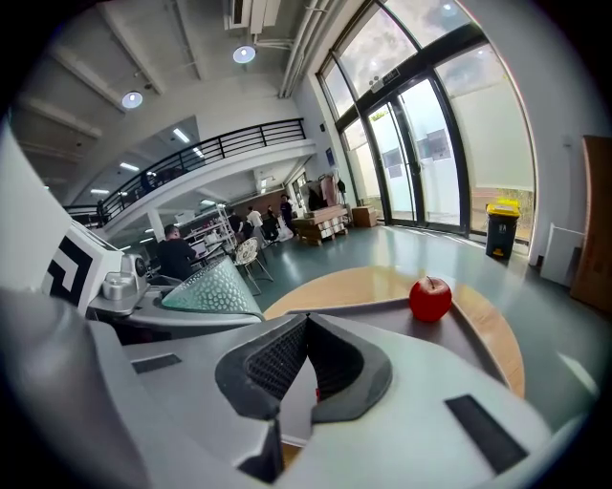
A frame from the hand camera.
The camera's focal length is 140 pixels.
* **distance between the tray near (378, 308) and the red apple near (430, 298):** 11 cm
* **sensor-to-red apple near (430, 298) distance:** 20 cm
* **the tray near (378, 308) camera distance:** 28 cm
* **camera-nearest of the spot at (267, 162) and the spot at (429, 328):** the spot at (429, 328)
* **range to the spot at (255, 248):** 191 cm
